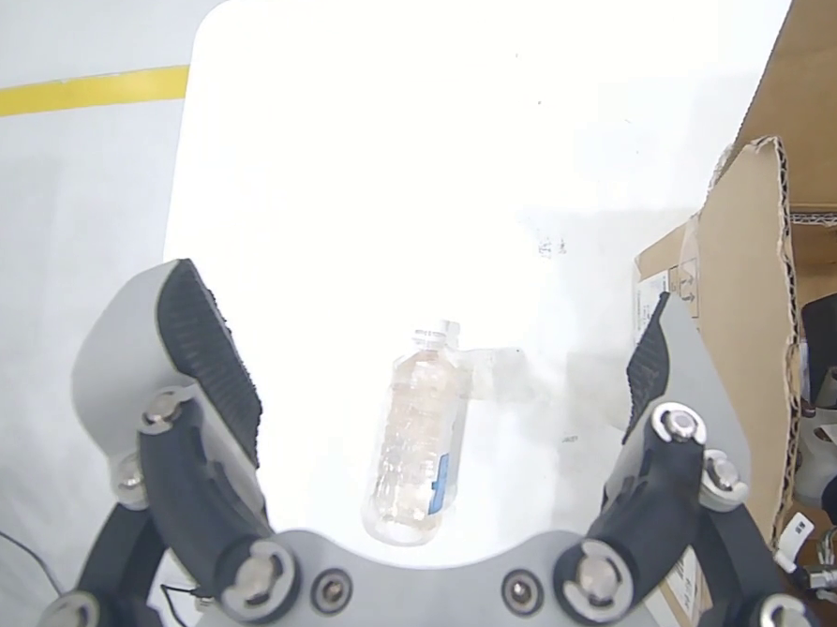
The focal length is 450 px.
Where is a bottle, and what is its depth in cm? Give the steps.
Location: (408, 497)
Edge pixels: (397, 545), (444, 321)
Span in pixels = √((444 - 397)² + (545 - 321)²) = 229 px
Actual span ≈ 20.7 cm
Depth = focal length × actual span / span in pixels = 450 × 20.7 / 229 = 40.7 cm
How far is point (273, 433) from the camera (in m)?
0.435
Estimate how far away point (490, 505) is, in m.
0.390
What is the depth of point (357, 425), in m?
0.420
